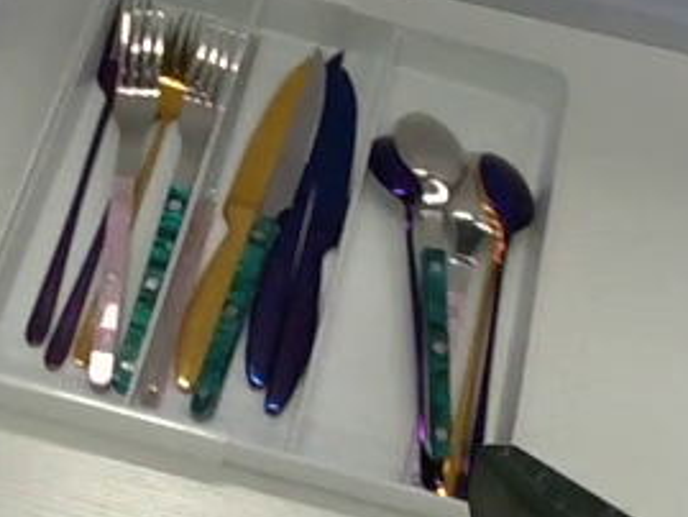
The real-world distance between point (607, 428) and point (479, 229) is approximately 12.3 cm.
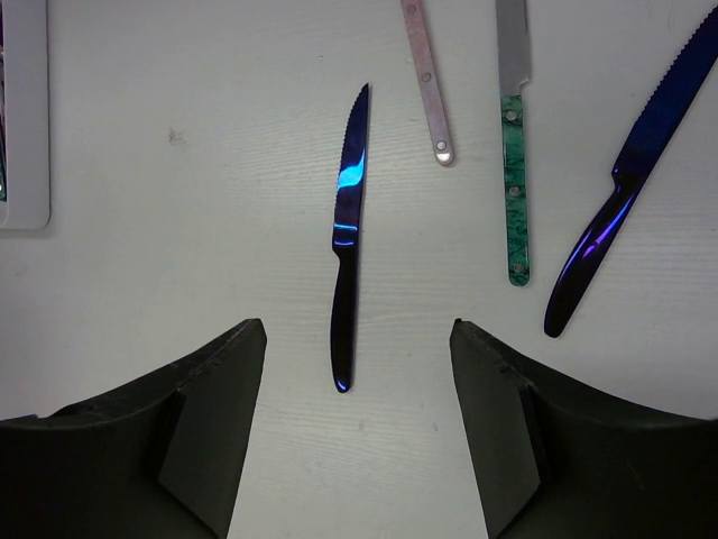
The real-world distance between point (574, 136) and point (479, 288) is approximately 10.6 cm.
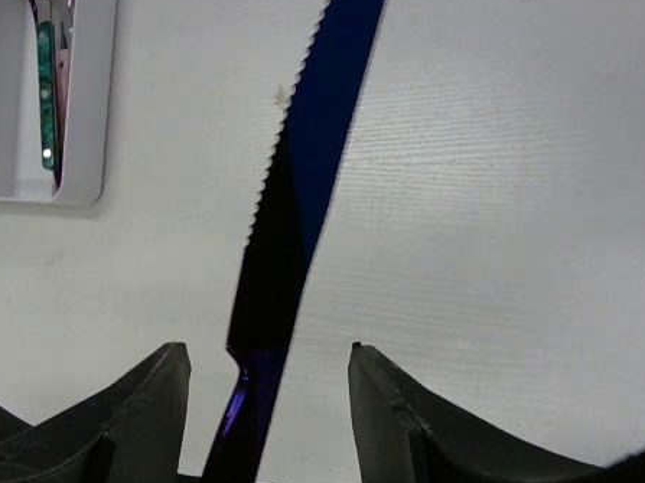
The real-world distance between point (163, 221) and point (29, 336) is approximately 16.8 cm.
